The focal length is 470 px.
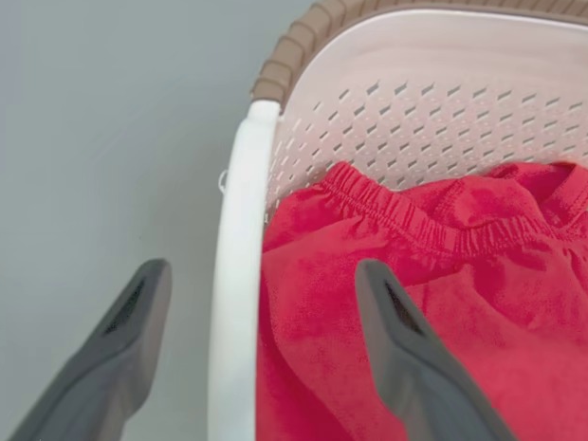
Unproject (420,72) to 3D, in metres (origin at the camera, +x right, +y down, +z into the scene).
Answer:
(0.047, -0.055, 0.182)

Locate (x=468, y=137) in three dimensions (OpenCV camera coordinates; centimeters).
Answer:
(8.0, -3.8, 22.7)

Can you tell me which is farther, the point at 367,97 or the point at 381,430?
the point at 367,97

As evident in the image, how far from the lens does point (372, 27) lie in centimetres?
15.2

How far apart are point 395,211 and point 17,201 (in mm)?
187

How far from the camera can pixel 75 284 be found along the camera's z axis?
22.4 centimetres

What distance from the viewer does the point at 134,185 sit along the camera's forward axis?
0.243 meters

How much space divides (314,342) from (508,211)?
0.116m

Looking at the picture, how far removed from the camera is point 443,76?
18.5 centimetres

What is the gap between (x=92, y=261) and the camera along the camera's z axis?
0.229 metres

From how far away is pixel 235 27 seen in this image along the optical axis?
281 millimetres

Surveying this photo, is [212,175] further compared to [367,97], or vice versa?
[212,175]

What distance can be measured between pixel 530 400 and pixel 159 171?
7.76 inches

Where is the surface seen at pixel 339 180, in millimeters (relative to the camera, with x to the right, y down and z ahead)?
(19, -18, 213)

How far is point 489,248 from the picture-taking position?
0.208 meters

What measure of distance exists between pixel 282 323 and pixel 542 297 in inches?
3.86

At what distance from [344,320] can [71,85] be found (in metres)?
0.194

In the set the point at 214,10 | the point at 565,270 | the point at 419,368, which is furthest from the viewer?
the point at 214,10

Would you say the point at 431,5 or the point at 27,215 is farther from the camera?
the point at 27,215

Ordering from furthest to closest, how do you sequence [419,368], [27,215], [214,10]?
[214,10] → [27,215] → [419,368]

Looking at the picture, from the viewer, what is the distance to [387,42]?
0.162 meters

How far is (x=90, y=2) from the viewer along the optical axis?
0.262 metres

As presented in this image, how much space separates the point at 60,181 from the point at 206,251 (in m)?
0.085
